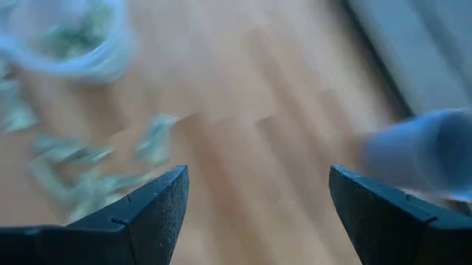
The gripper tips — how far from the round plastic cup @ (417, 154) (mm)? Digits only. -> 193
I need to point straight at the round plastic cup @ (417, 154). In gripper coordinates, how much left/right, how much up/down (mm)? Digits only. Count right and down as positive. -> 157, 41
